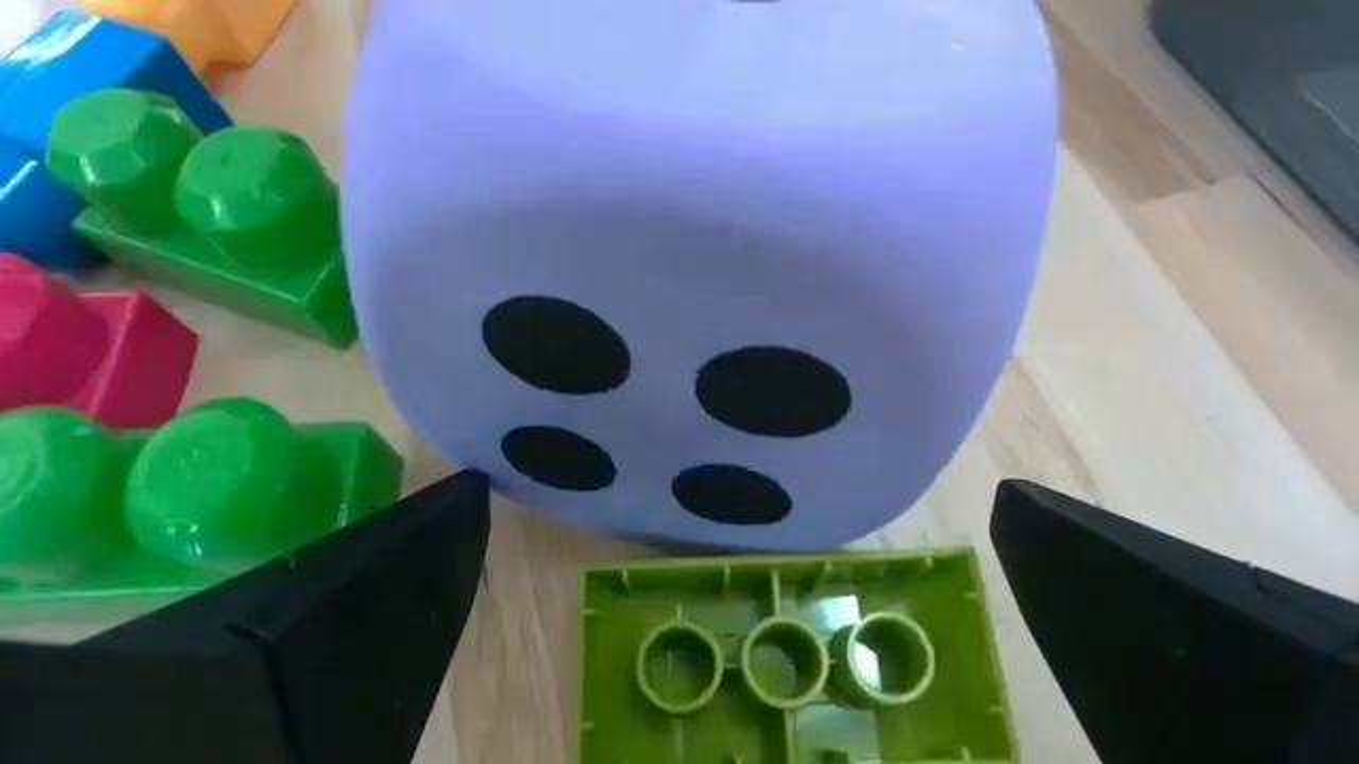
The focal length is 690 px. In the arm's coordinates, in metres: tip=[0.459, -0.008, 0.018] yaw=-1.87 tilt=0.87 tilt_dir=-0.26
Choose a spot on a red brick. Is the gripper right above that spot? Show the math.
Red brick: at (75, 351)
Going straight down, the gripper lands at: (747, 515)
Gap right in the picture ≈ -0.127 m
Gap up in the picture ≈ 0.032 m
Picture right, in the arm's axes = (cos(yaw), sin(yaw)) = (cos(-1.87), sin(-1.87)) = (-0.295, -0.956)
Picture up, in the arm's axes = (-sin(yaw), cos(yaw)) = (0.956, -0.295)
Move = gap right × picture right + gap up × picture up = -0.127 × (-0.295, -0.956) + 0.032 × (0.956, -0.295) = (0.068, 0.112) m
New position = tip + move = (0.459, -0.008) + (0.068, 0.112) = (0.527, 0.104) m
Distance to move = √(0.068² + 0.112²) = 0.131 m
Lined up (within 0.02 m)? 0.131 ≥ 0.02, so no
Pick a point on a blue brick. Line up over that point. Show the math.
Blue brick: at (77, 66)
Going straight down, the gripper lands at: (747, 515)
Gap right in the picture ≈ -0.147 m
Gap up in the picture ≈ 0.101 m
Picture right, in the arm's axes = (cos(yaw), sin(yaw)) = (cos(-1.87), sin(-1.87)) = (-0.295, -0.956)
Picture up, in the arm's axes = (-sin(yaw), cos(yaw)) = (0.956, -0.295)
Move = gap right × picture right + gap up × picture up = -0.147 × (-0.295, -0.956) + 0.101 × (0.956, -0.295) = (0.140, 0.111) m
New position = tip + move = (0.459, -0.008) + (0.140, 0.111) = (0.599, 0.103) m
Distance to move = √(0.140² + 0.111²) = 0.179 m
Lined up already (within 0.02 m)? 0.179 ≥ 0.02, so no
